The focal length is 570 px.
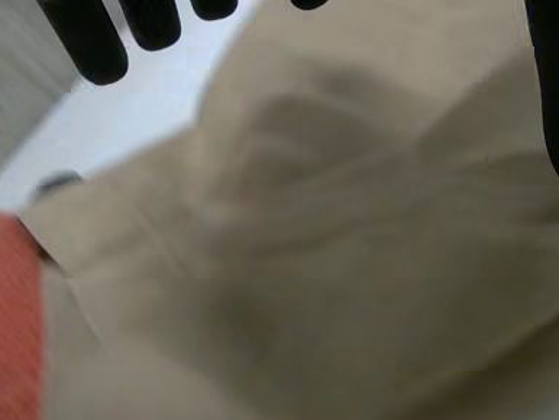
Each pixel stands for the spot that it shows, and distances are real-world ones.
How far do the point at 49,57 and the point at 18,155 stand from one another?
0.10 m

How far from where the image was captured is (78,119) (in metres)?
0.44

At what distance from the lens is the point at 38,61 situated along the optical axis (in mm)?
516

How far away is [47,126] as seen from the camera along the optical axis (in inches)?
19.70

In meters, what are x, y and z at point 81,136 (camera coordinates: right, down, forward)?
(-0.139, -0.052, 0.405)

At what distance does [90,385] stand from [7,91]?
0.42 meters

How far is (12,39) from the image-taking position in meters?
0.50

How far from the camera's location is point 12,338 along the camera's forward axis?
177mm

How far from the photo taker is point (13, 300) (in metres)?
0.19

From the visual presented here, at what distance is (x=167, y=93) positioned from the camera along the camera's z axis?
1.128 feet

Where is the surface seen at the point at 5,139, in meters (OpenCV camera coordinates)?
(-0.241, -0.062, 0.505)

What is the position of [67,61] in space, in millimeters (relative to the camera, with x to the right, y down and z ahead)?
(-199, -140, 532)

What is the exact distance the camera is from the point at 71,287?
0.19m

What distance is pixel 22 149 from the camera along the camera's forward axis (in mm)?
504
